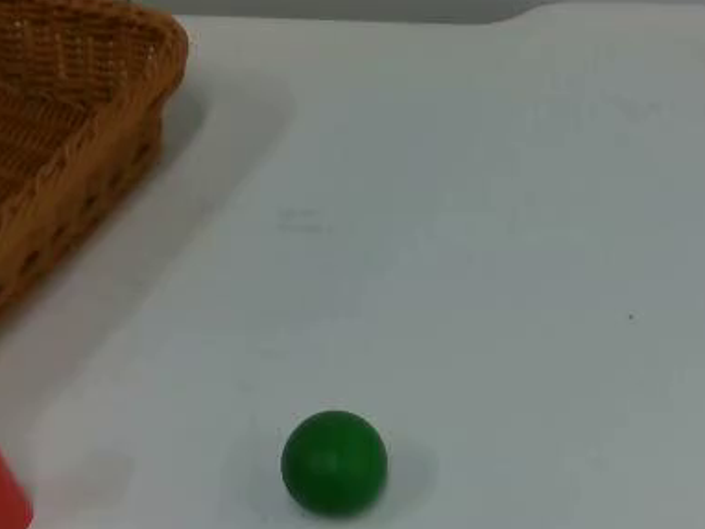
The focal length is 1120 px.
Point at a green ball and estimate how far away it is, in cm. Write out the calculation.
Pixel: (333, 458)
Opposite edges: (281, 463), (386, 463)
Size in the image = 386 - 281 = 105 px
Real size: about 4.3 cm
Distance from the camera = focal length * real size / size in the image = 1120 * 4.3 / 105 = 45.9 cm
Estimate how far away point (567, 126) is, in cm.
66.1
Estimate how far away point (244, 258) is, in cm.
59.4
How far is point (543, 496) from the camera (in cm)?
48.4
